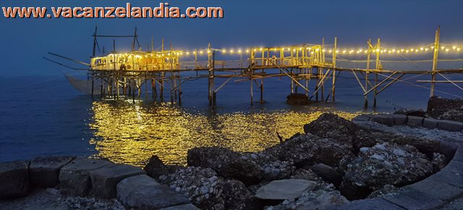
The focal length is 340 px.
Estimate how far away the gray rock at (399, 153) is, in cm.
603.5
